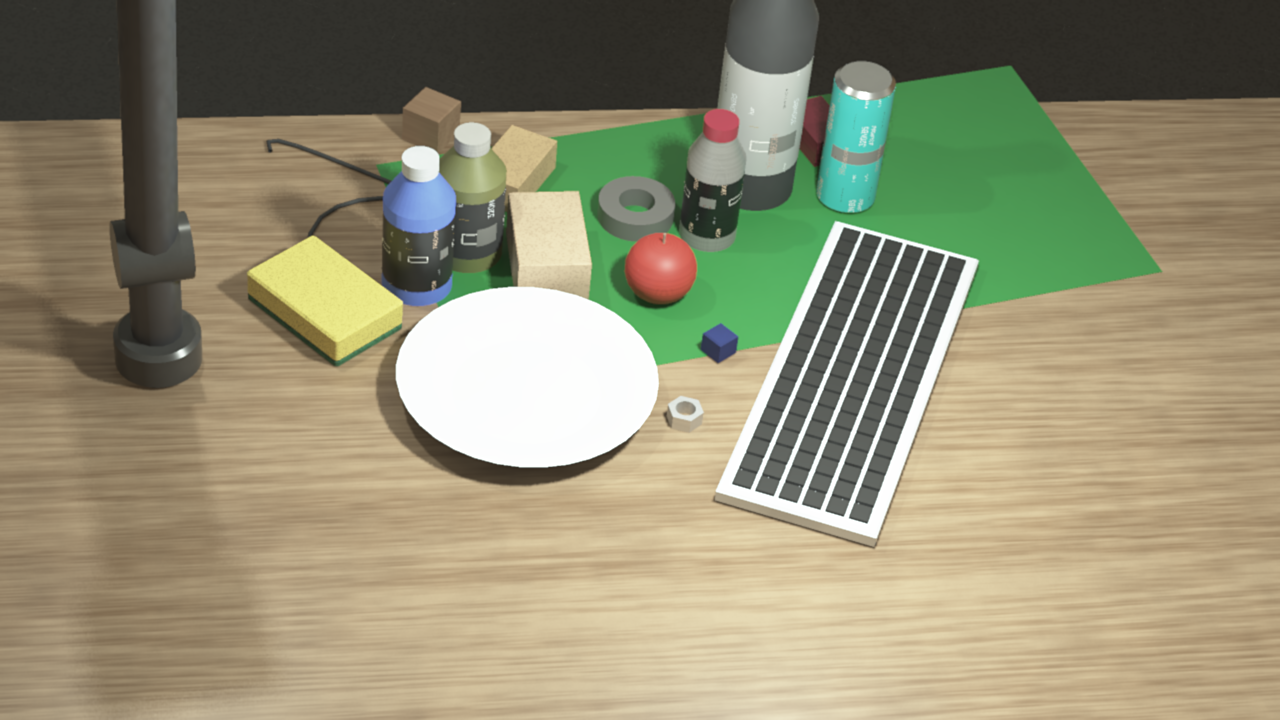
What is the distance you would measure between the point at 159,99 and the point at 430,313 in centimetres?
35.2

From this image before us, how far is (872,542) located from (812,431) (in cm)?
11.7

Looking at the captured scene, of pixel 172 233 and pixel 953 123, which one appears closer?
pixel 172 233

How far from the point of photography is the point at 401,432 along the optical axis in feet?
6.872

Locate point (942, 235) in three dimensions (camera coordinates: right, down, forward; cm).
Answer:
(26.8, -11.0, 233.0)

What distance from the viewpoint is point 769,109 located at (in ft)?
7.407

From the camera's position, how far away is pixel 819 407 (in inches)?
83.85

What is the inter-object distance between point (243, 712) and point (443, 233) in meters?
0.473

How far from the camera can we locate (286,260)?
2.189 meters

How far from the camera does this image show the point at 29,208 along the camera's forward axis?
225.8 centimetres

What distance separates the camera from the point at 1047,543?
6.766 feet

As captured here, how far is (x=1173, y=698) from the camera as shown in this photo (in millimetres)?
1955

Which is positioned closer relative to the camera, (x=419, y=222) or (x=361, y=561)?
(x=361, y=561)

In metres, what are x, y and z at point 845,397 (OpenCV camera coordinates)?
(0.167, 0.030, 2.141)

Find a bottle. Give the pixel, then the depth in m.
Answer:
(475, 198), 2.187 m

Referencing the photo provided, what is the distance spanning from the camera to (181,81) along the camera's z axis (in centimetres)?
366.5

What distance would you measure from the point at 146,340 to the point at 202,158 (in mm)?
287
